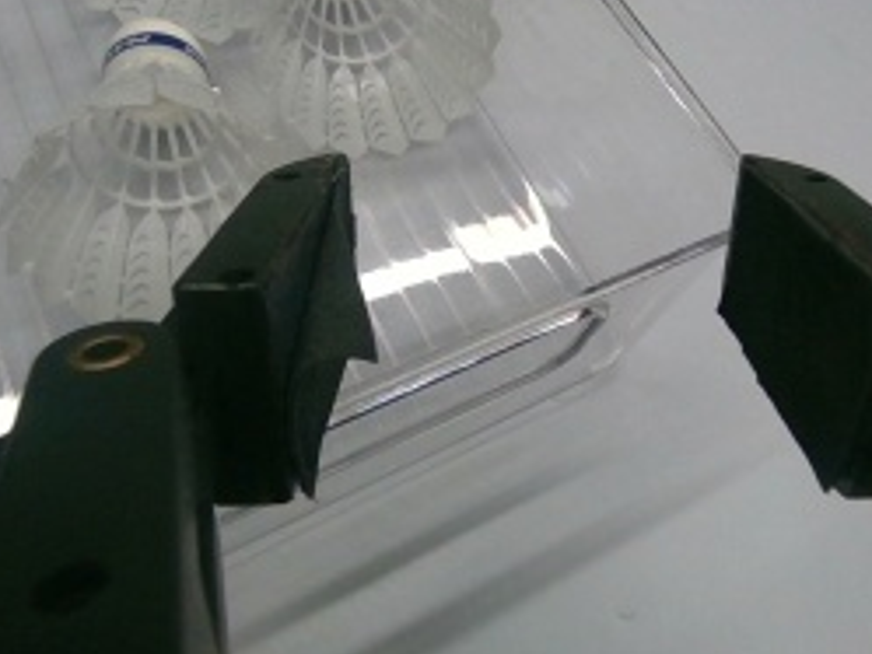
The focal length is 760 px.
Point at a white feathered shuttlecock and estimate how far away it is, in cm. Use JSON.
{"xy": [376, 29], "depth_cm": 23.2}
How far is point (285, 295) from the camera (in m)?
0.08
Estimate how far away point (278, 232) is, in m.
0.09
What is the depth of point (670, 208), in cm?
23.8
